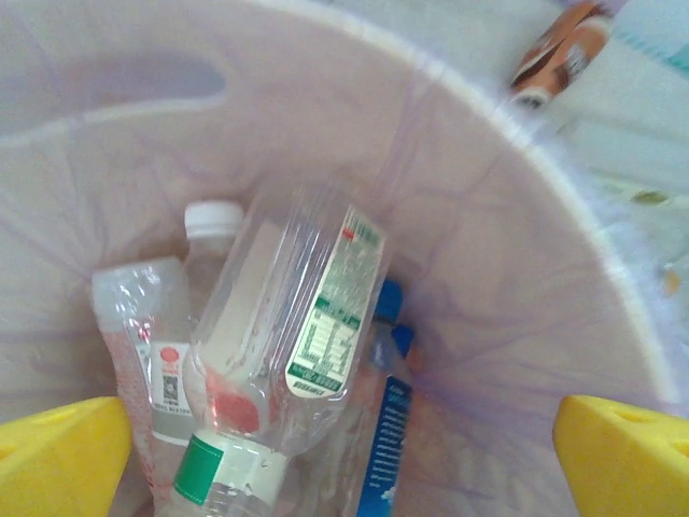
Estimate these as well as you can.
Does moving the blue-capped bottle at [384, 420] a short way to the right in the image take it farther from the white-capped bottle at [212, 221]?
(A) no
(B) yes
(B) yes

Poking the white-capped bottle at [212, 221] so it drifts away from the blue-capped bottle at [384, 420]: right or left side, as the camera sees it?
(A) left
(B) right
(B) right

